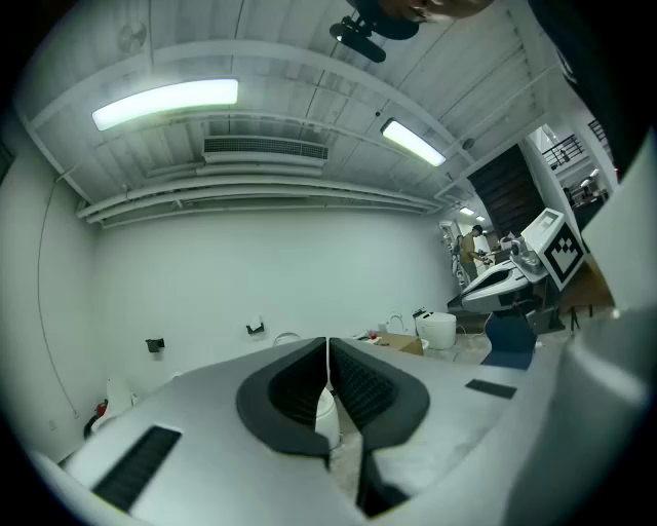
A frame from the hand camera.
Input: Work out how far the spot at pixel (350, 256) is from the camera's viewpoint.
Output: Approximately 225.6 centimeters.
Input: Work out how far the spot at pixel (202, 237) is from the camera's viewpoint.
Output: Approximately 153.2 centimeters.
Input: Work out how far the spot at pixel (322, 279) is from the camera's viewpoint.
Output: Approximately 198.4 centimeters.
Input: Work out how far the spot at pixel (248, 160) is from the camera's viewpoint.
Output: Approximately 134.3 centimeters.
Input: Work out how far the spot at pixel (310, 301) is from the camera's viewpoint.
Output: Approximately 184.7 centimeters.
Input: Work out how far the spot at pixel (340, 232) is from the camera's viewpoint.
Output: Approximately 230.5 centimeters.
